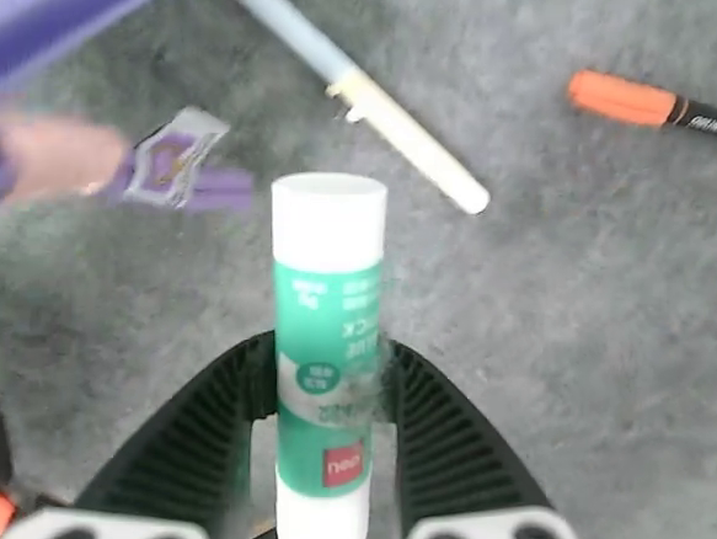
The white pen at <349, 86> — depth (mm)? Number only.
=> 226
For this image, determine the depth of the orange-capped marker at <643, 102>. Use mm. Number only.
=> 226
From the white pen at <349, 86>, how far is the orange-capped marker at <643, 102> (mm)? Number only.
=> 120
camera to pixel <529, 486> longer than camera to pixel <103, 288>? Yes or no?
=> No
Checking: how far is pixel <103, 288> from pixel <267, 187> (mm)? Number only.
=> 88
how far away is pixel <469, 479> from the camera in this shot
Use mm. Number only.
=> 89
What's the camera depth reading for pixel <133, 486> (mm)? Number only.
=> 83
